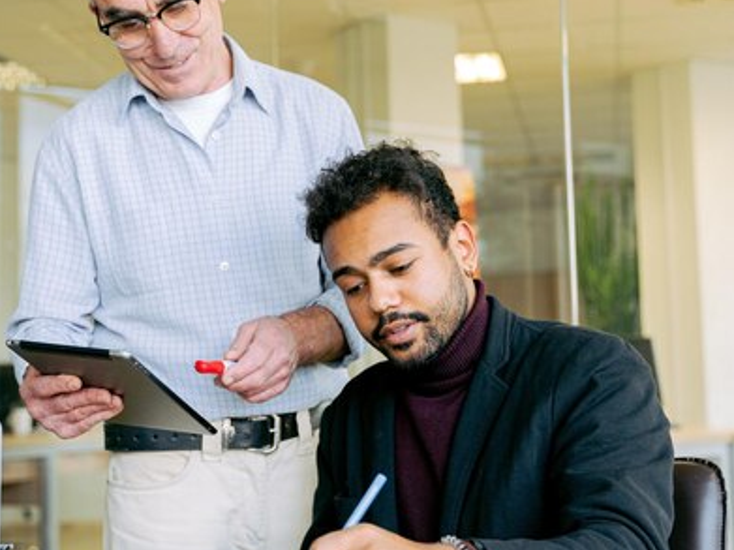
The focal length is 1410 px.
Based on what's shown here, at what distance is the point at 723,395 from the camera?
503 centimetres

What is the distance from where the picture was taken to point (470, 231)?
1.84 metres

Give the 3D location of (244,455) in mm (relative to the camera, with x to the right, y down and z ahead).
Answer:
(-179, 264, 2053)

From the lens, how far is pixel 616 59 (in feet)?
16.5

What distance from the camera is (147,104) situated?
7.14 ft

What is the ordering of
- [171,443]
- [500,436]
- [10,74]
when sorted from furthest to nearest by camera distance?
[10,74], [171,443], [500,436]

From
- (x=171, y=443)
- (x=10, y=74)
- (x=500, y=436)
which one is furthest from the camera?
(x=10, y=74)

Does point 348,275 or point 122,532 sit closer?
point 348,275

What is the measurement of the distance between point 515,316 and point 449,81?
3685 mm

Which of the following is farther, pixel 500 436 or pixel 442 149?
pixel 442 149

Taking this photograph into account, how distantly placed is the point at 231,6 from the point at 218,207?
326 centimetres

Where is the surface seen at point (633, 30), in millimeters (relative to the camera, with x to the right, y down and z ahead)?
(929, -851, 4949)

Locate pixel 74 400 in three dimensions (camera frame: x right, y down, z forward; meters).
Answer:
(-0.37, 0.16, 1.78)

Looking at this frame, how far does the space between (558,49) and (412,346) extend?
3559mm

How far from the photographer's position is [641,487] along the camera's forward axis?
150 cm

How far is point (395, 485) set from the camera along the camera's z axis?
1.75m

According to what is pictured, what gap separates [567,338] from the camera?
5.52 feet

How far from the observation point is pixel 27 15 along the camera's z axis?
4.84 metres

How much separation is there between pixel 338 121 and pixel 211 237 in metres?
0.30

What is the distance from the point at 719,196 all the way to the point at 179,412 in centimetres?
360

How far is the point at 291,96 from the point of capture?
2.24m

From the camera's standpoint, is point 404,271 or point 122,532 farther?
point 122,532

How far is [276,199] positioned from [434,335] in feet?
1.77
